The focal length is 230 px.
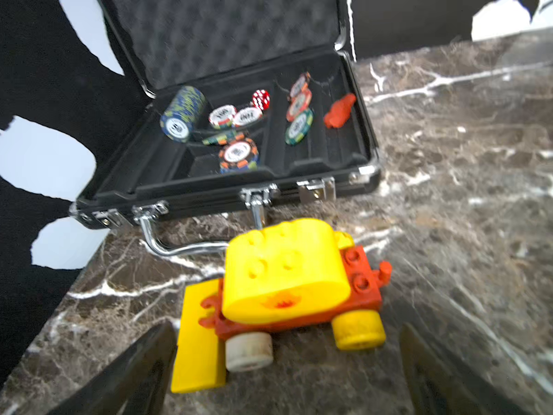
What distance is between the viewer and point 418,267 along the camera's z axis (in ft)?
0.494

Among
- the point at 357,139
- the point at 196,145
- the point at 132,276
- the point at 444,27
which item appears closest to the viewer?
the point at 357,139

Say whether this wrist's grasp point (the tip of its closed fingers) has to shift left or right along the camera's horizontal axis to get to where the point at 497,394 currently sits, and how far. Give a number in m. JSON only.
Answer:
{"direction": "right", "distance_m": 0.055}

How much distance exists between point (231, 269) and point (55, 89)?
29.9cm

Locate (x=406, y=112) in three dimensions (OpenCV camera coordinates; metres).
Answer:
(0.140, -0.095, 0.241)

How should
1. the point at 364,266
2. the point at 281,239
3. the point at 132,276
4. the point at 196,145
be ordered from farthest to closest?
the point at 196,145, the point at 132,276, the point at 364,266, the point at 281,239

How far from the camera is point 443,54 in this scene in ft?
0.939

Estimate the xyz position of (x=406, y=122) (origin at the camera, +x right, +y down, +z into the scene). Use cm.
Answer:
(13.5, -8.2, 23.2)

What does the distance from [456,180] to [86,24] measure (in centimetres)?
43.2

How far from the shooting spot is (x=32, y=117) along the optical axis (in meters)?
0.240

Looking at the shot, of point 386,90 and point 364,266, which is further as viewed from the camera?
point 386,90

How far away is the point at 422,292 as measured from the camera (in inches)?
5.59

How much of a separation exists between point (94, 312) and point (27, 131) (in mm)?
182

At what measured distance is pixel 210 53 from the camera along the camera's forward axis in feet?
1.051

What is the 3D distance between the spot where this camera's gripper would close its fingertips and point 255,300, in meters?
0.018

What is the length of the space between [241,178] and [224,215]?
1.99 inches

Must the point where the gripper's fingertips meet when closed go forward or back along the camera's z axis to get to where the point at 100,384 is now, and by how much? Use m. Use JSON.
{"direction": "back", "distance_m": 0.031}

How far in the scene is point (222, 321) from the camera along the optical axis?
134 mm

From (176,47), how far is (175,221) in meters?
0.238

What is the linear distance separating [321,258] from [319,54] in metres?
0.274

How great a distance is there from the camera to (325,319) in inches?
5.17

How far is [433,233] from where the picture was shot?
0.161 m

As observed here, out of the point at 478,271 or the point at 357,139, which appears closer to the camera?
the point at 478,271

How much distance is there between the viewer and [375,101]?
26.5 centimetres

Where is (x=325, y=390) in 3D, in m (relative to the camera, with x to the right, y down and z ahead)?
(0.027, 0.093, 0.128)

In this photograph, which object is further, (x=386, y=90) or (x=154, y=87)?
(x=154, y=87)

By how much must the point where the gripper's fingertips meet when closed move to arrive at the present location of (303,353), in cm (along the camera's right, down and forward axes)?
(1.3, 3.4, 4.5)
